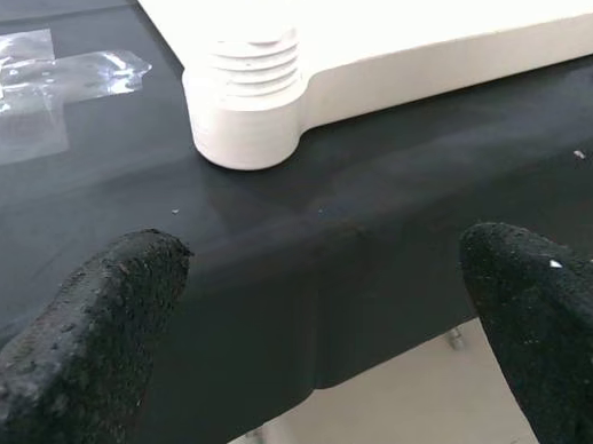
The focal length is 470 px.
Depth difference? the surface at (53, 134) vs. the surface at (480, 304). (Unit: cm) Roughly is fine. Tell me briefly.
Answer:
14 centimeters more distance.
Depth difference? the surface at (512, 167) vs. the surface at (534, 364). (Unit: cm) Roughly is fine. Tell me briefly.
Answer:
17 centimeters more distance.
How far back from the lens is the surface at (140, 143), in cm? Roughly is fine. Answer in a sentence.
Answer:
That's 24 centimeters.
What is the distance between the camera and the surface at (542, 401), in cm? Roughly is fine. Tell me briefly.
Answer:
About 8 centimeters from the camera.
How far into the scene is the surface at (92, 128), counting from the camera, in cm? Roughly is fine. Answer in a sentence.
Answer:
I'd estimate 25 centimeters.
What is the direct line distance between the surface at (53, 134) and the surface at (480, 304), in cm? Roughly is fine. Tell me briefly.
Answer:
Somewhere around 23 centimeters.
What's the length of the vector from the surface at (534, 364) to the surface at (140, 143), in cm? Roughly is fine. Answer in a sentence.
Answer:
That's roughly 21 centimeters.
